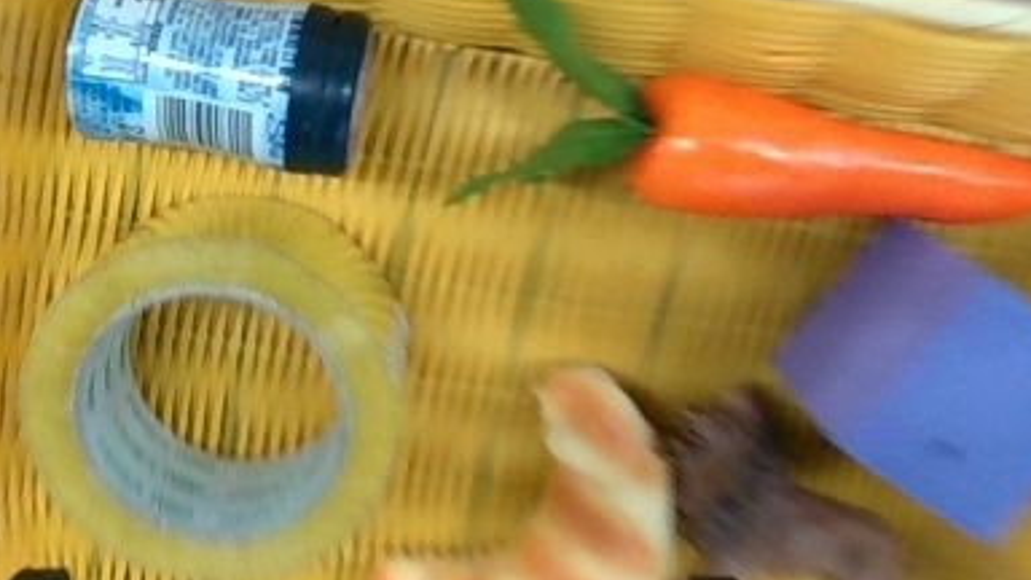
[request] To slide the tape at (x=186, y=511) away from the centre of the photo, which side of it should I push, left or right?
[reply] right
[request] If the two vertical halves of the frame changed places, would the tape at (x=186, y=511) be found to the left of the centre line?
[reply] no
